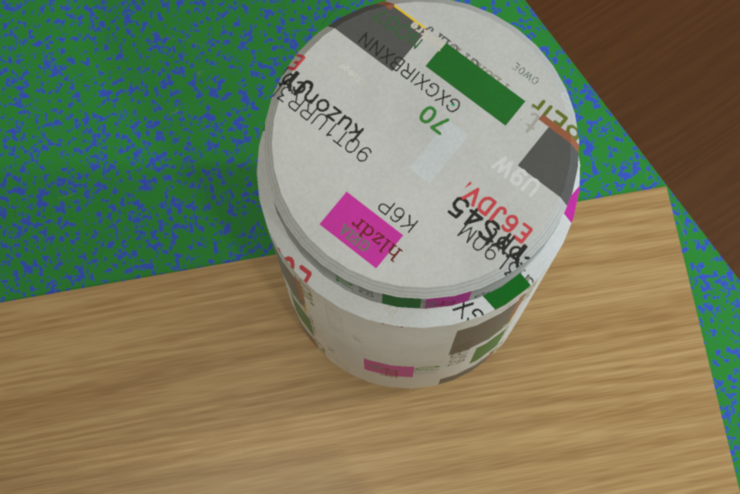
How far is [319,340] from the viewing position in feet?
1.22

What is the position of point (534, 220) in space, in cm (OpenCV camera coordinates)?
(3.4, -0.6, 27.6)

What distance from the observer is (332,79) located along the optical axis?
0.28 meters

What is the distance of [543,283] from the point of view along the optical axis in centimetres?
40.5

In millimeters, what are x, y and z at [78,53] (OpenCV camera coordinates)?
(-94, -62, 425)

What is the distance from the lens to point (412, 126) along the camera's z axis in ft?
0.92

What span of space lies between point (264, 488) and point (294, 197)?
141mm

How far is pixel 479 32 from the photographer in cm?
28.6

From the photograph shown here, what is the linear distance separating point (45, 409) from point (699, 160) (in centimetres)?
100.5

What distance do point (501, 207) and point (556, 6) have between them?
1.10m

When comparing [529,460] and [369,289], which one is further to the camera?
[529,460]

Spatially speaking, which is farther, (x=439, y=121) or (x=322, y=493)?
(x=322, y=493)

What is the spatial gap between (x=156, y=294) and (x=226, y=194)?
3.8 cm

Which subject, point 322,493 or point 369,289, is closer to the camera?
point 369,289

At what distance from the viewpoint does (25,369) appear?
1.312 ft

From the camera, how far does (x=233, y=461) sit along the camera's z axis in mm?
393

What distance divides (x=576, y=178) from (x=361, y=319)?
0.191 feet

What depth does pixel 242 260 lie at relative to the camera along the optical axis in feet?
1.34

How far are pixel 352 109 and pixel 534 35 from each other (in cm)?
16.0

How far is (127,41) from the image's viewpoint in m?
0.43

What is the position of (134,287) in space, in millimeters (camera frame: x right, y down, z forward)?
(-72, 12, 406)
